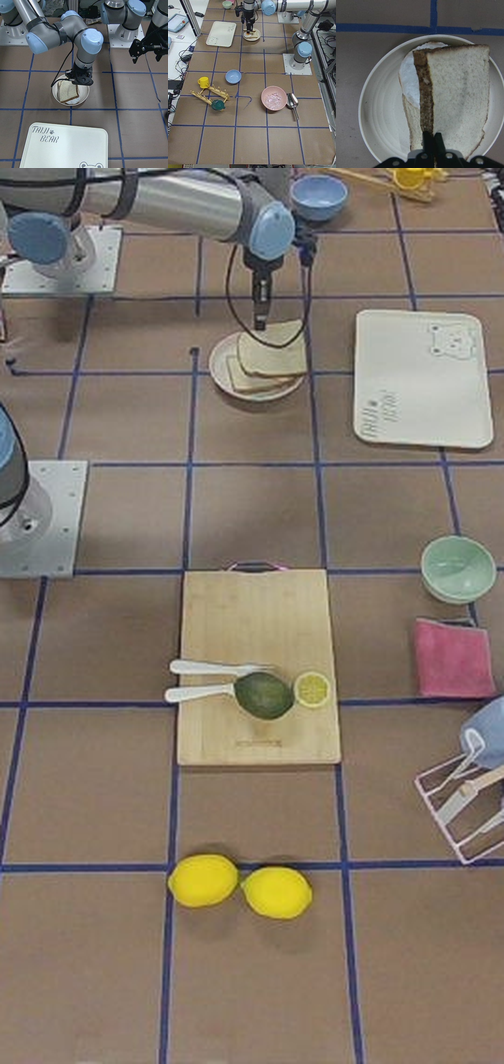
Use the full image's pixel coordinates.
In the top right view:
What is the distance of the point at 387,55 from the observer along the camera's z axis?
0.614 ft

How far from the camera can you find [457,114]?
0.515ft

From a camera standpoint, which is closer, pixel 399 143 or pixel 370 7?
pixel 370 7

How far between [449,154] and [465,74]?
3.03 inches

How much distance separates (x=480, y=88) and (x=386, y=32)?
134mm

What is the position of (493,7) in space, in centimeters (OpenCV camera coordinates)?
(10.2, -10.7, 22.6)

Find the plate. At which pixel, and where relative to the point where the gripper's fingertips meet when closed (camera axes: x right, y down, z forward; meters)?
(373, 105), offset (-0.072, -0.030, 0.052)

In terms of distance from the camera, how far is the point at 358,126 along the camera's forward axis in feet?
0.743

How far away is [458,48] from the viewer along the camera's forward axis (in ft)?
0.486

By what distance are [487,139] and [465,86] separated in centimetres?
12.6

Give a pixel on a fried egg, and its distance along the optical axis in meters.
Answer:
(408, 75), 0.196 meters

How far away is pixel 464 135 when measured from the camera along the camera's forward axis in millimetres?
167

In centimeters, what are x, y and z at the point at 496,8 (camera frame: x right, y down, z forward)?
(10.7, -10.6, 22.7)

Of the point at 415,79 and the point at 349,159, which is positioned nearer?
the point at 415,79

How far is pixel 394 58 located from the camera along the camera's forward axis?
0.654 feet

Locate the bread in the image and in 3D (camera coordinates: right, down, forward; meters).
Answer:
(457, 94), at (0.036, 0.010, 0.154)

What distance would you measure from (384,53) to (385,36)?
0.021m

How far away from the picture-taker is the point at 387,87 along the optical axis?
0.215 m

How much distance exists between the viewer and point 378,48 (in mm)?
212
